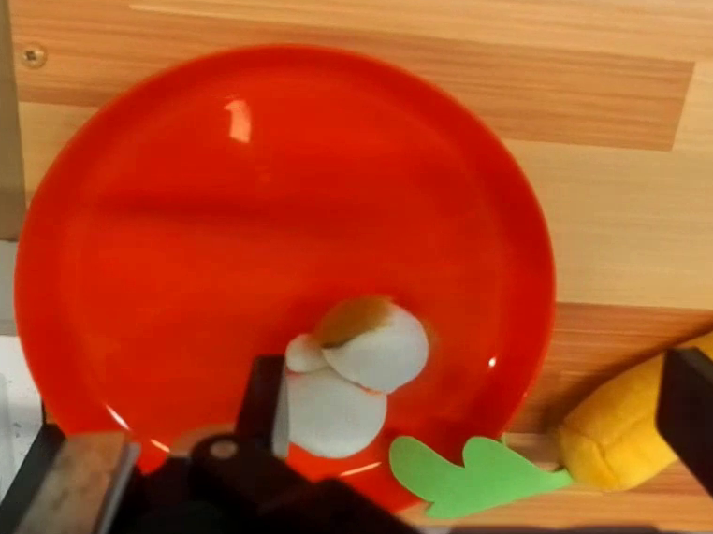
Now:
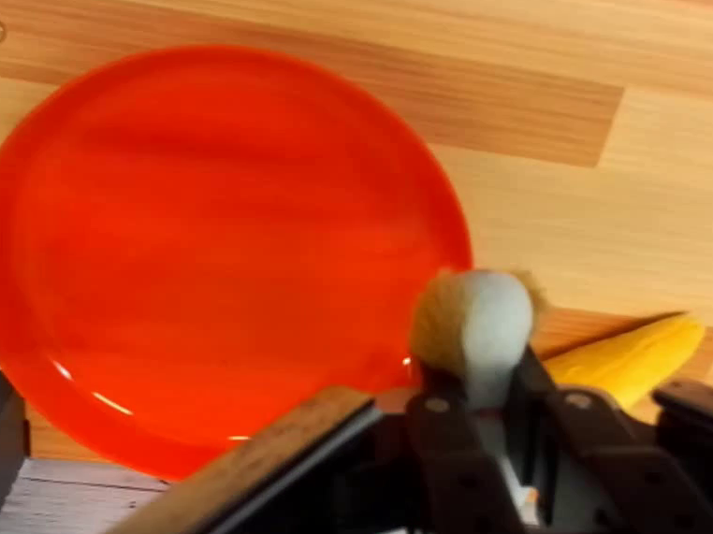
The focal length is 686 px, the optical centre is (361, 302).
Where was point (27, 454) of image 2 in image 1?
hidden
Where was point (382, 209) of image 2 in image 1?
[446, 214]
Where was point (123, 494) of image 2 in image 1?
out of view
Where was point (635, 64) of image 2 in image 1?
[706, 36]
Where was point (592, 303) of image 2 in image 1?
[677, 299]
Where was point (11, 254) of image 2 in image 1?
[58, 293]
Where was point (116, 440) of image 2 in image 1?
hidden
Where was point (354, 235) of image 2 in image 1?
[417, 244]
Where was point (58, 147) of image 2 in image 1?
[104, 173]
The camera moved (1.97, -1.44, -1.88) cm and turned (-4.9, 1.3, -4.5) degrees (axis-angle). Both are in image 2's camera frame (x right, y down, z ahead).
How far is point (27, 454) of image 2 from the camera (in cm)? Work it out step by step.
Same point in image 1: hidden, so can't triangulate
Depth by eye ≈ 30.9 cm
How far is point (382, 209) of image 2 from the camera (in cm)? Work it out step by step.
Same point in image 1: (446, 214)
Lens distortion: small
With the camera's turn undone = (446, 214) rotated by (4.9, -1.3, 4.5) degrees = (440, 160)
Disparity in x = 440 − 382 = 58 px
Pixels from centre = 440 − 361 = 79 px
Depth = (focal length × move right − pixels from centre × move ahead) / disparity = (686 × 1.97 − 79 × (-1.88)) / 58 = (1351.42 − (-148.52)) / 58 = 1499.94 / 58 = 25.9 cm
